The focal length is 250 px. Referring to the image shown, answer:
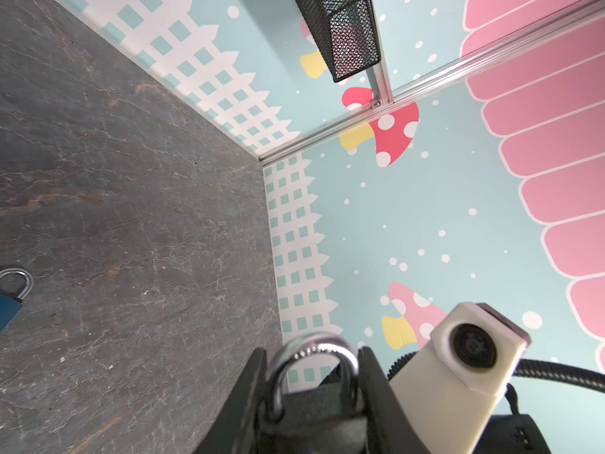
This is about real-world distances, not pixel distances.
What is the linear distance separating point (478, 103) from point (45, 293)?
888mm

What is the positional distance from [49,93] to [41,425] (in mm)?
367

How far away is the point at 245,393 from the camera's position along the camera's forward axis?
72mm

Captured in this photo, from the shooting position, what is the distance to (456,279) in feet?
1.87

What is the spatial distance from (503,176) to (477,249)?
171 mm

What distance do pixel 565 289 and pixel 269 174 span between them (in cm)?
79.8

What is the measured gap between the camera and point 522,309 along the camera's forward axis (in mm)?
508

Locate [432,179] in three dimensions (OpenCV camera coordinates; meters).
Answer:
(0.334, -0.115, 0.640)

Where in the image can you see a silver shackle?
(316, 343)

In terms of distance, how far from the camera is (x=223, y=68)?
1.872 feet

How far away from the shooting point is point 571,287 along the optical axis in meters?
0.48

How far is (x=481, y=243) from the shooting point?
1.849ft

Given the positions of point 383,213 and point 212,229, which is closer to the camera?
point 212,229

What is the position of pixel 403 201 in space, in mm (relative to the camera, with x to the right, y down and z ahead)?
(267, -65, 661)

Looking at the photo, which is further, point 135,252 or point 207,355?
point 207,355

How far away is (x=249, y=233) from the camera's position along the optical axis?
0.67 metres

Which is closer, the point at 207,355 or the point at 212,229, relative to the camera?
the point at 207,355

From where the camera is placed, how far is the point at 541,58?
1.915 ft
